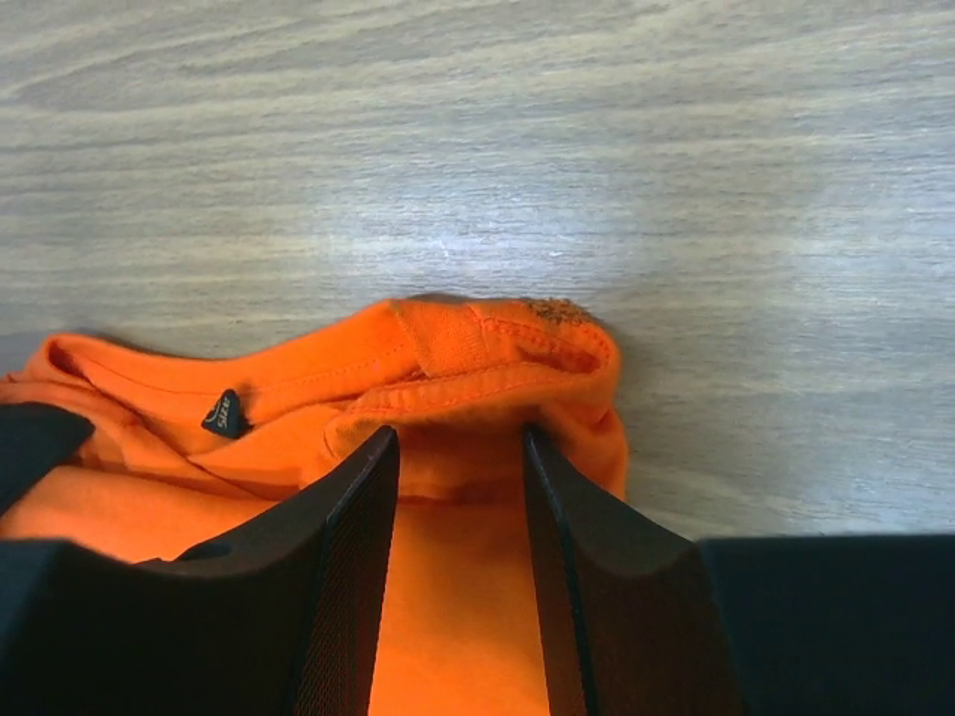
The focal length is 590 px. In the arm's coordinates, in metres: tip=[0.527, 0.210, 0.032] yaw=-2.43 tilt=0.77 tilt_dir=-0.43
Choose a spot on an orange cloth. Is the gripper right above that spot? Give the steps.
Orange cloth: pixel (463, 373)
Going straight down, the gripper lands at: (459, 436)
Error right in the image ~ 0.001 m
Error up in the image ~ 0.016 m
Image right, in the arm's axes = (cos(yaw), sin(yaw)) = (cos(-2.43), sin(-2.43)) = (-0.757, -0.653)
Image up, in the arm's axes = (-sin(yaw), cos(yaw)) = (0.653, -0.757)
Move = error right * image right + error up * image up = 0.001 * (-0.757, -0.653) + 0.016 * (0.653, -0.757) = (0.010, -0.013) m
Target = tip + move = (0.527, 0.210) + (0.010, -0.013) = (0.537, 0.197) m
Length of the move = sqrt(0.010**2 + (-0.013)**2) = 0.016 m
Lined up (within 0.02 m)? 0.016 < 0.02, so yes
